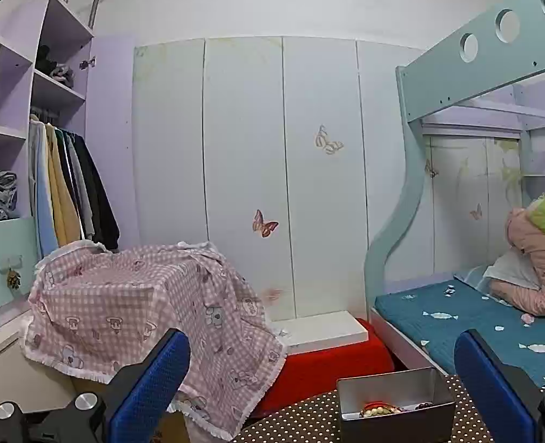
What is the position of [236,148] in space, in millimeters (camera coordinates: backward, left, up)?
(-1557, 177, 345)

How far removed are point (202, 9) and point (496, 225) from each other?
2104 mm

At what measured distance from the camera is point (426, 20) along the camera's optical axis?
158.7 cm

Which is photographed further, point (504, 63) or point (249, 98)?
point (249, 98)

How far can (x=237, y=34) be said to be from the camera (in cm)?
151.1

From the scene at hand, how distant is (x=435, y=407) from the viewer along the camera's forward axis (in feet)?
1.007

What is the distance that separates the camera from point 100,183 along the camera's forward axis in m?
1.326

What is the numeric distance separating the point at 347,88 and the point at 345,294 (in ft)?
3.481

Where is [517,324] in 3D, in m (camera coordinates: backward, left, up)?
(-1.035, -0.984, -0.417)

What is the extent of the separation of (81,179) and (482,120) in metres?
2.089

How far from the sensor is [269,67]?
1.539m

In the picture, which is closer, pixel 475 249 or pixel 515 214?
pixel 515 214

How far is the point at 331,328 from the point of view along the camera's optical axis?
1.442m

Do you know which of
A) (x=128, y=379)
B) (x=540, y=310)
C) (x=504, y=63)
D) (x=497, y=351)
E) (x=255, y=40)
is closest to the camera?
(x=128, y=379)

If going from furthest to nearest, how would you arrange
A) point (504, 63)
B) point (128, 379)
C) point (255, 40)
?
point (255, 40) > point (504, 63) > point (128, 379)

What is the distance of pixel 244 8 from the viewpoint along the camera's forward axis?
1502 mm

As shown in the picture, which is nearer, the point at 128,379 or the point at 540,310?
the point at 128,379

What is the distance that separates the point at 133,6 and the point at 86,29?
339 millimetres

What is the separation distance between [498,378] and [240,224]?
153.4cm

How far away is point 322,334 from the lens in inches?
55.11

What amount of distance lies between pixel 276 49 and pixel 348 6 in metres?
0.513

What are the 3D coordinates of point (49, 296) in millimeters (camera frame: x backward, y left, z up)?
(-839, 698, -215)

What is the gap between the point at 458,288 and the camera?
1559 mm
